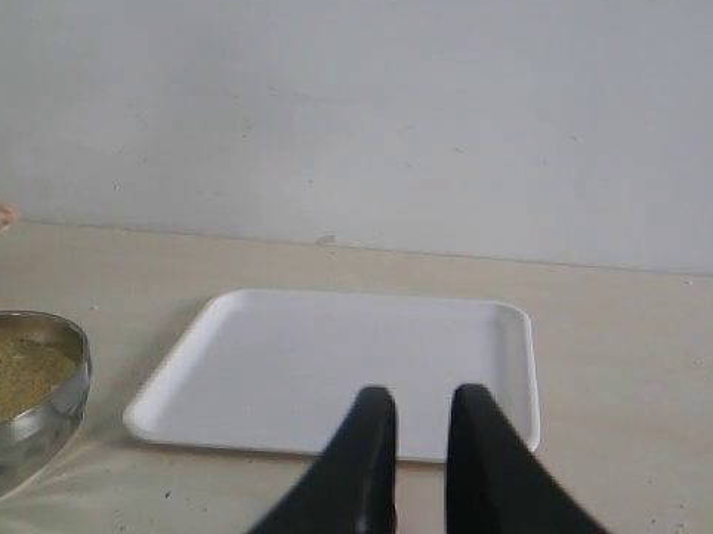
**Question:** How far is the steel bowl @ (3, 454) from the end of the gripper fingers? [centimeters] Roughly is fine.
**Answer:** The gap is 34 centimeters.

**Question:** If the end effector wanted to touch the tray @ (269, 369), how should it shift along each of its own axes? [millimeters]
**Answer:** Move the gripper 110 millimeters to the left, 195 millimeters down and 360 millimeters forward.

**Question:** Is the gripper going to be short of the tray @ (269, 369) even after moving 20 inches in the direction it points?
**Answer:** no

